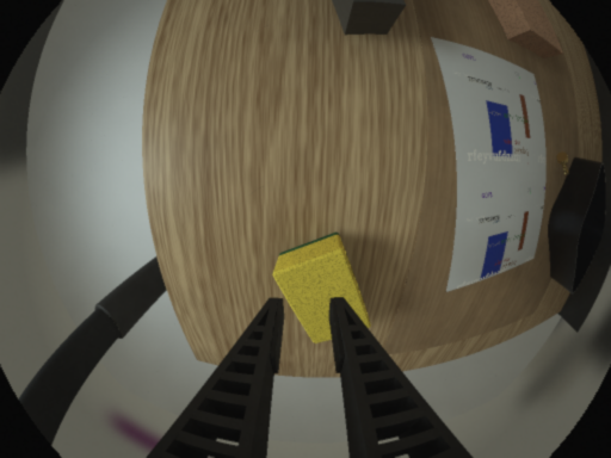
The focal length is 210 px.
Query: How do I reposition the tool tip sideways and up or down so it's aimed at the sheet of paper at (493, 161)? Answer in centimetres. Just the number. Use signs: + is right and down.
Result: (+21.2, -8.8)
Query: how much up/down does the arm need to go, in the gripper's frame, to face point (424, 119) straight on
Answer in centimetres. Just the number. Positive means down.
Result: -11.4
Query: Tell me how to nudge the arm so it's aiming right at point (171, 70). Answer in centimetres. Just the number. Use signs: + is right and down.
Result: (-14.2, -18.0)
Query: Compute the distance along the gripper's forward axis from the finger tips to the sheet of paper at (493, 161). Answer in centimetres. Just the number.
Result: 9.4
